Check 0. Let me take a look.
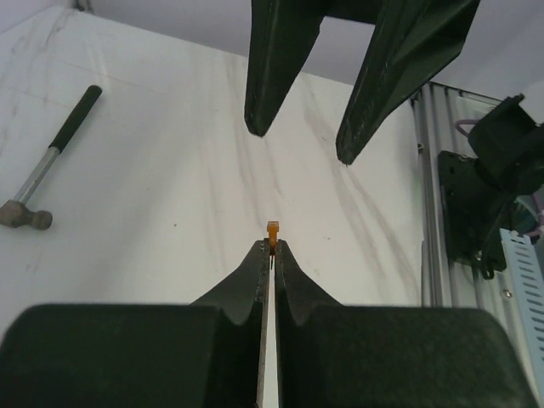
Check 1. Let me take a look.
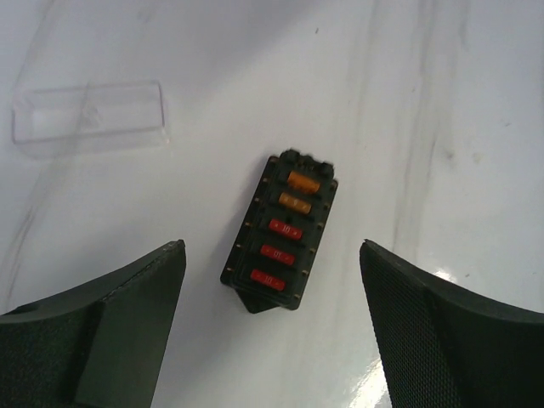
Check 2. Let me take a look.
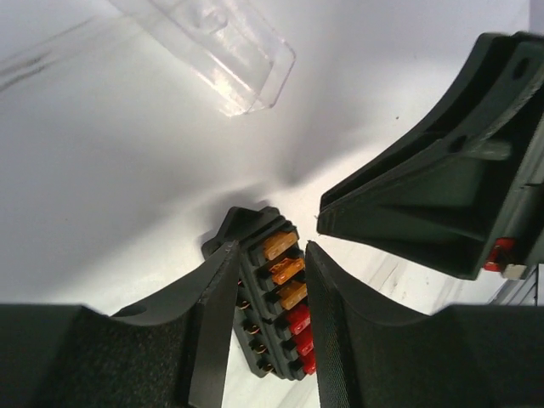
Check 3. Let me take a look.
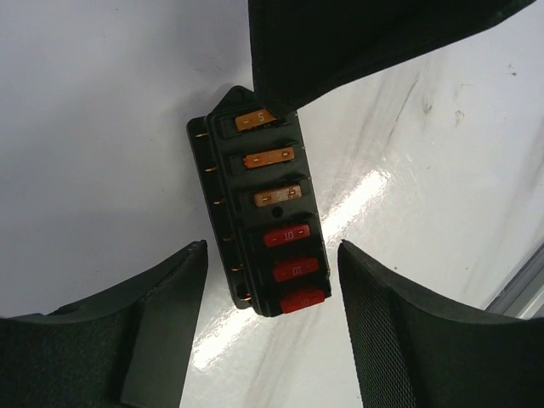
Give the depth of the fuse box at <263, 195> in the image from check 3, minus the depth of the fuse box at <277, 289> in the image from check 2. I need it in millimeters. -42 mm
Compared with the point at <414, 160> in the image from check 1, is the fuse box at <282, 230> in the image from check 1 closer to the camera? Yes
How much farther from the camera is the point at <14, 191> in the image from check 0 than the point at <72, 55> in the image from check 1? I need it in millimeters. 130 mm
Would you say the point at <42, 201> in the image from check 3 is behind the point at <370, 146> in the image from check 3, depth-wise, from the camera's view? No
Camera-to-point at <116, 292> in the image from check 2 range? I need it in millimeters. 155 mm
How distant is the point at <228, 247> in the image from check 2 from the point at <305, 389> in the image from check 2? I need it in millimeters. 168 mm
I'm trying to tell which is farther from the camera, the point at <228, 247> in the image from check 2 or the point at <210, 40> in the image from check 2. The point at <210, 40> in the image from check 2
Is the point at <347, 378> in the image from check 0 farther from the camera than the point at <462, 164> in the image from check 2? No
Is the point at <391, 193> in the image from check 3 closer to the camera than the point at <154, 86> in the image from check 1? Yes
